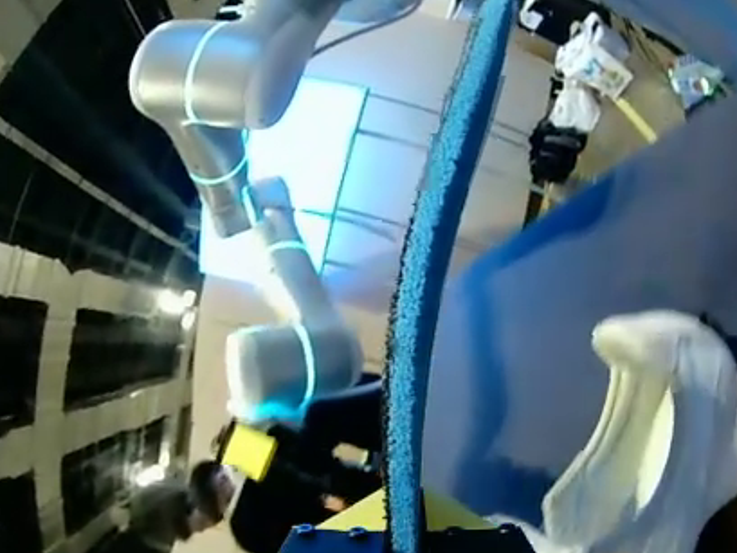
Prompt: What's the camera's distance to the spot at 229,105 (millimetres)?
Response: 342 millimetres

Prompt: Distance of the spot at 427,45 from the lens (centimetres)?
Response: 226.5 centimetres

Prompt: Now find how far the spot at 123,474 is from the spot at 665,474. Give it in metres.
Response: 6.835 metres

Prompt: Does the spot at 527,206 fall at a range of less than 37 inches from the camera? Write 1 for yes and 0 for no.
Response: 0

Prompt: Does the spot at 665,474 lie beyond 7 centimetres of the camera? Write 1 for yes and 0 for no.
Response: 1

